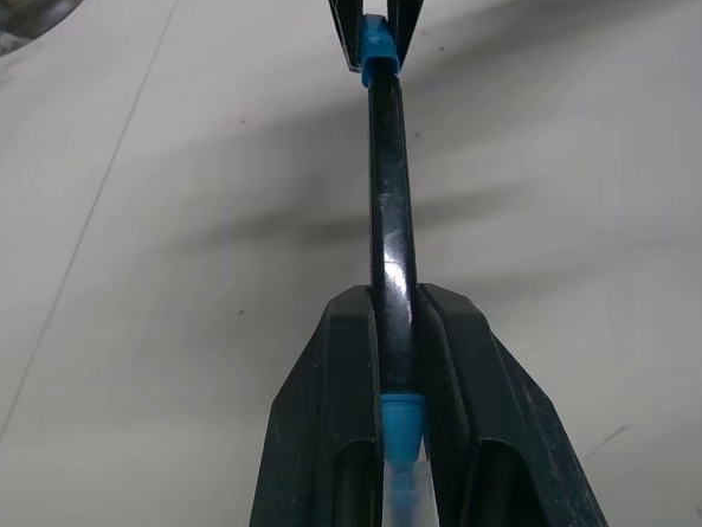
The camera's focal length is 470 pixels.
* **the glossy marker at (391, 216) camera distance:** 10 cm
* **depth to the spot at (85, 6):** 48 cm
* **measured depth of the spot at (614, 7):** 22 cm
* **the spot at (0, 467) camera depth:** 19 cm
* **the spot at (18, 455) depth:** 19 cm
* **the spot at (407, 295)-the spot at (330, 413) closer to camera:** The spot at (330, 413)
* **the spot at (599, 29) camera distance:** 22 cm
